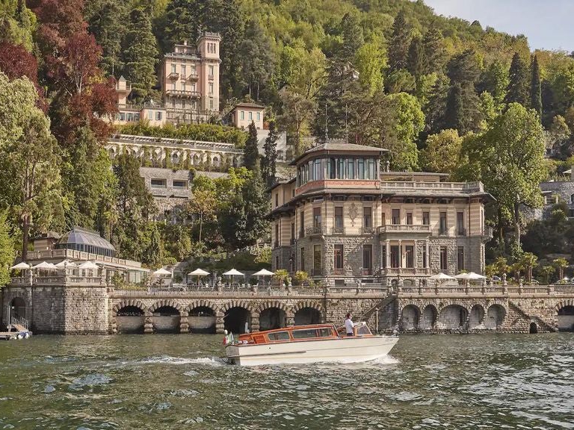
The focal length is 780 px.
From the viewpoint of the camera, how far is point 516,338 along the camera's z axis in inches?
2075

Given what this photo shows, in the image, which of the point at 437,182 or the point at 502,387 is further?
the point at 437,182

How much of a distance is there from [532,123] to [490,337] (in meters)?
32.6

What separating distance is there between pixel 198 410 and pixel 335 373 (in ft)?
34.6

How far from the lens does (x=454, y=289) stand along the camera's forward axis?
2315 inches

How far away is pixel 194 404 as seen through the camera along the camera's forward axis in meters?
27.4

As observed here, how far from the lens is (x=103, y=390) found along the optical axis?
1173 inches

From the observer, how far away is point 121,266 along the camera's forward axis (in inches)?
2794

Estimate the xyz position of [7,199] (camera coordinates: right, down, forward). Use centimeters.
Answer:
(-2209, -121, 6204)

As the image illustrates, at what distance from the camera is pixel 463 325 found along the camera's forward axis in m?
58.8

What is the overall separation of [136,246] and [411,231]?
2936cm

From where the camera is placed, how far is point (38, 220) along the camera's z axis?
6449cm

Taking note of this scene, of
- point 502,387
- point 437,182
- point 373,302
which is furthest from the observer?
point 437,182

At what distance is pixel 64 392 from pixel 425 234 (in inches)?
1666

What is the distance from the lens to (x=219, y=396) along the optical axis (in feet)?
95.5

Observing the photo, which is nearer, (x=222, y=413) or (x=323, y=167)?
(x=222, y=413)

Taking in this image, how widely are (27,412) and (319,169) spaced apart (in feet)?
144

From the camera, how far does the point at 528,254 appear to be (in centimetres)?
7119

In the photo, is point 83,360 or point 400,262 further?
point 400,262

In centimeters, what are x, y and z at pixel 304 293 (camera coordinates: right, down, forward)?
(132, 586, 5817)

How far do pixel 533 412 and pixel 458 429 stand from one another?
425cm

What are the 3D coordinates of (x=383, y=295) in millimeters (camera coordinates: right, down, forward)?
(7316, 6127, 58454)

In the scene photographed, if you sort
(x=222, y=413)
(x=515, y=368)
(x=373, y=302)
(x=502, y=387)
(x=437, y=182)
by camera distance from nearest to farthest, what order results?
(x=222, y=413) → (x=502, y=387) → (x=515, y=368) → (x=373, y=302) → (x=437, y=182)
